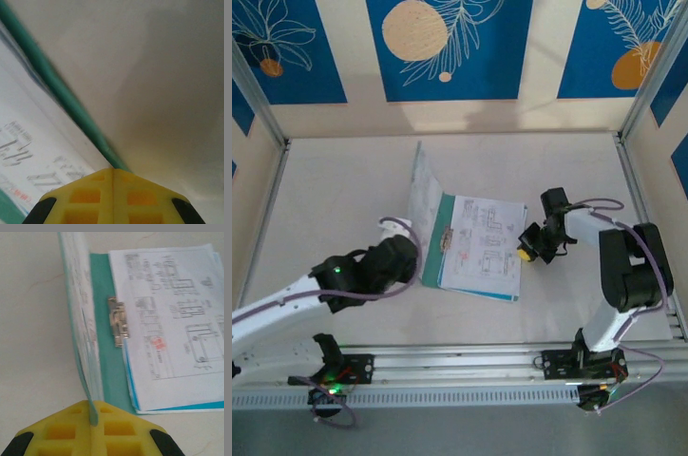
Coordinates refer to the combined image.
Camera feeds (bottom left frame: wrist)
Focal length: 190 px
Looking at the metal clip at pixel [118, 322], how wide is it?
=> 2.7 centimeters.
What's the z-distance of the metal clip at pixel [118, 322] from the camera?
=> 31.9 centimeters.
